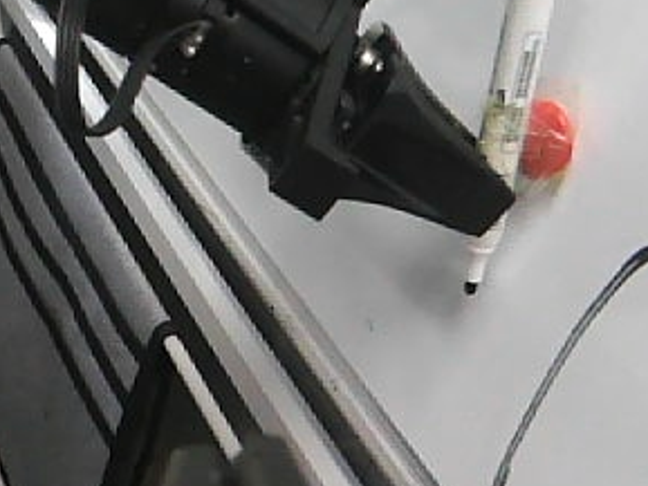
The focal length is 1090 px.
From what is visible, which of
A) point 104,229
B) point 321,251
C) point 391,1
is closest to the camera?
point 391,1

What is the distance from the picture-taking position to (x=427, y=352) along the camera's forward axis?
0.459m

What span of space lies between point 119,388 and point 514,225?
380 millimetres

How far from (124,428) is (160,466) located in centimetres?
3.5

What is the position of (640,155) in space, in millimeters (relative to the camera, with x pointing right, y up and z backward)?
(103, 29, -370)

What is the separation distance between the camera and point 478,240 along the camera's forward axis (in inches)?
16.45

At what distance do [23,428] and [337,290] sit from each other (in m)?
0.473

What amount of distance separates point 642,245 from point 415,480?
14.8 cm

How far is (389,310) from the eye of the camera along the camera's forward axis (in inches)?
18.85

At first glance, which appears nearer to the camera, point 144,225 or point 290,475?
point 290,475

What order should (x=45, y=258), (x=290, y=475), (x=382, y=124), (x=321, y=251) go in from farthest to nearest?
(x=45, y=258), (x=321, y=251), (x=382, y=124), (x=290, y=475)

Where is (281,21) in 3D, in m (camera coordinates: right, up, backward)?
(-0.013, 0.069, -0.342)

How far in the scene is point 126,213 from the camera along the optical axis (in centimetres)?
72.2

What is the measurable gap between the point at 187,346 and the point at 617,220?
13.27 inches

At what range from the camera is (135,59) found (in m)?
0.356

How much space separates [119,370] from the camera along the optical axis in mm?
720

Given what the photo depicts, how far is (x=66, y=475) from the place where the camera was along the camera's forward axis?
804mm

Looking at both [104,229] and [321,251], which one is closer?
[321,251]

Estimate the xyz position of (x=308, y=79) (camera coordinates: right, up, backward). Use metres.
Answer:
(-0.005, 0.052, -0.349)

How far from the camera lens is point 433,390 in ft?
1.492

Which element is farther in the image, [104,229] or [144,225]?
[104,229]

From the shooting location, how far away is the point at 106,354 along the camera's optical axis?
0.741 m

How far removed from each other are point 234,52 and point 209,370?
314 millimetres
